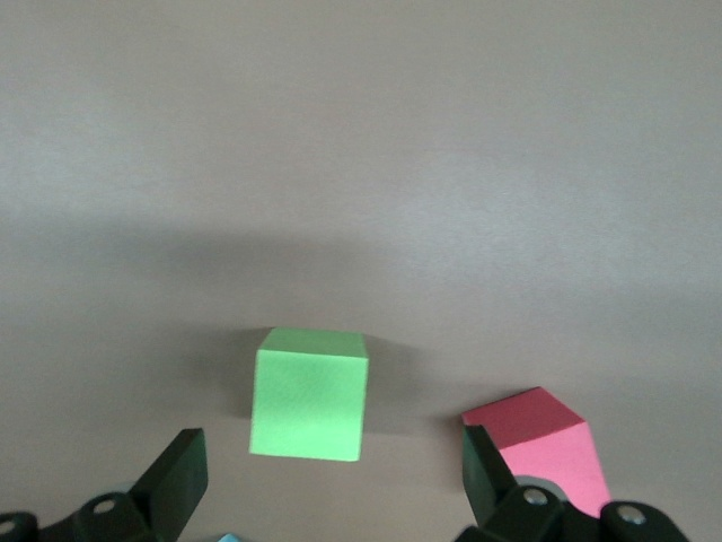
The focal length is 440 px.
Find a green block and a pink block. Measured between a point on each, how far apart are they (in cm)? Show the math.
Green block: at (309, 390), depth ≈ 24.2 cm
Pink block: at (543, 439), depth ≈ 24.5 cm
Offset in the image plane ≈ 13.5 cm
Depth offset = 24.5 - 24.2 = 0.3 cm
Straight-line distance = √(offset in the image plane² + depth offset²) = √(13.5² + 0.3²) = 13.5 cm
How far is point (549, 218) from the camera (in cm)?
29.3
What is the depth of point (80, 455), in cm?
30.1
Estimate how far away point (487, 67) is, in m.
0.285
